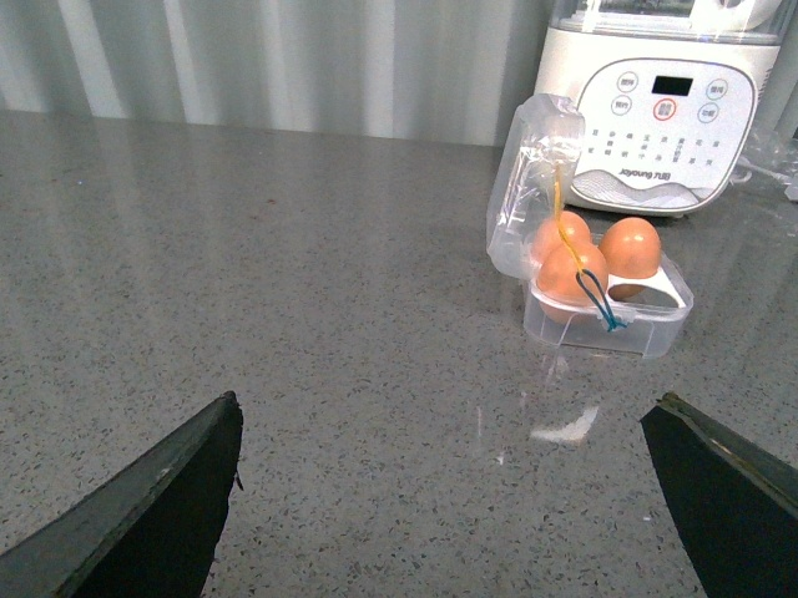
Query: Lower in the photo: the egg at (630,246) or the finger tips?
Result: The finger tips.
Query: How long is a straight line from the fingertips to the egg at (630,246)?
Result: 289mm.
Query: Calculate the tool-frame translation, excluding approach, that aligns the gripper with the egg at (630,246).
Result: Right: 151mm; down: 65mm.
